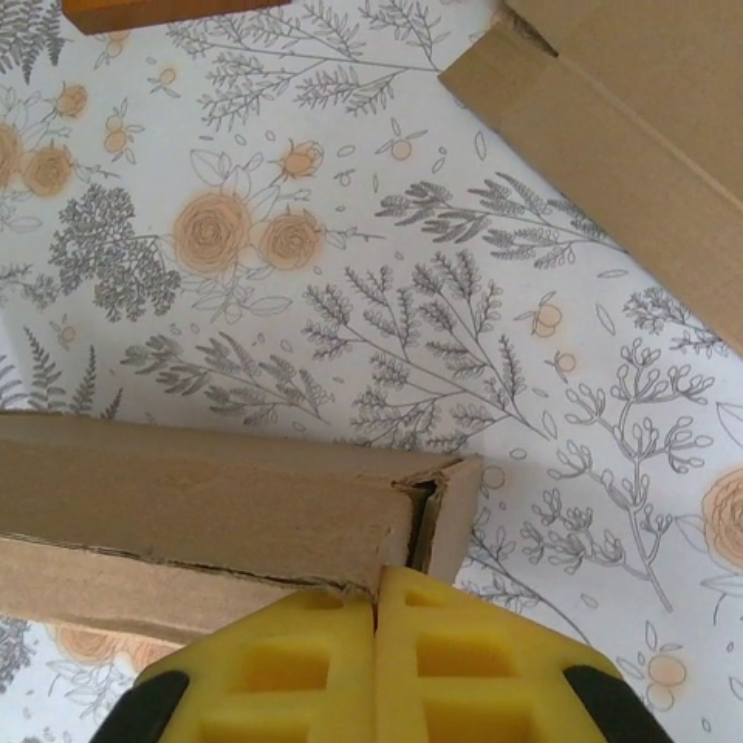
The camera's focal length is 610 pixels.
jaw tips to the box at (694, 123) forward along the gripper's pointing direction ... 17.7cm
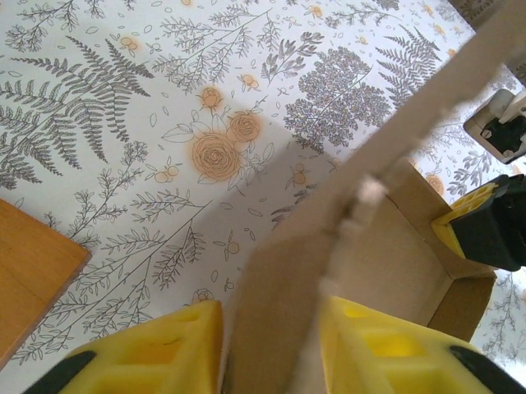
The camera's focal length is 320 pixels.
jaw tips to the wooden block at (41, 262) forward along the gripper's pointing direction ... 8.1cm
